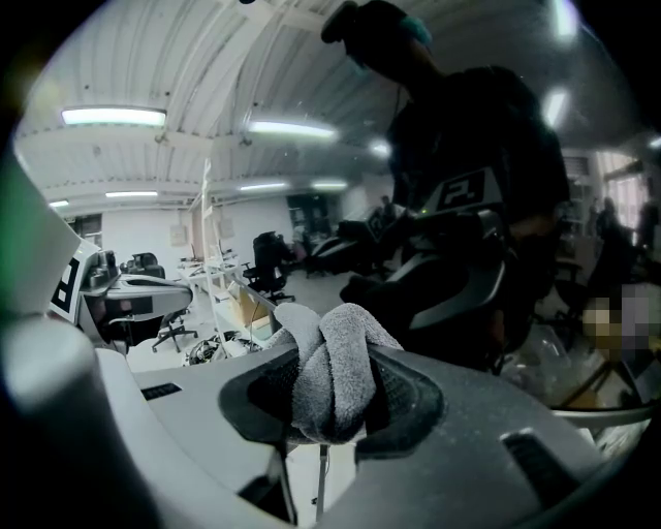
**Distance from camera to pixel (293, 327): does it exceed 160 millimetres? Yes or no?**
no

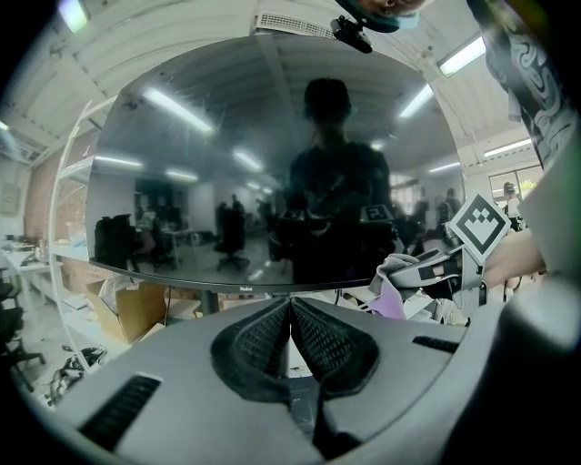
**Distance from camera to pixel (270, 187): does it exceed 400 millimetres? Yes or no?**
no

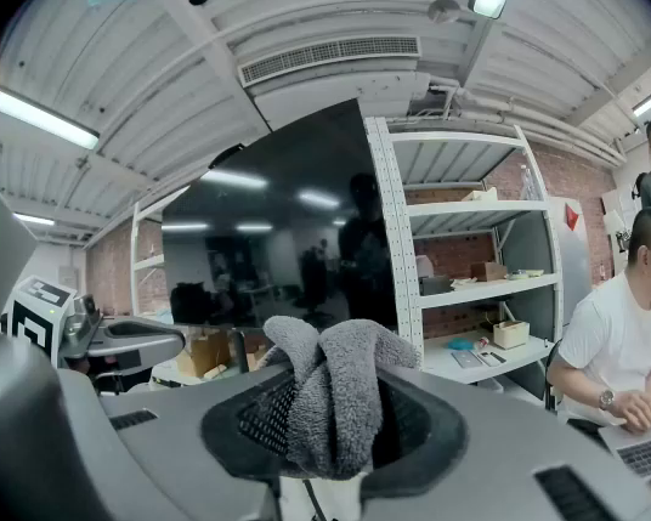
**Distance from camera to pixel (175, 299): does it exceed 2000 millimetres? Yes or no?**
no

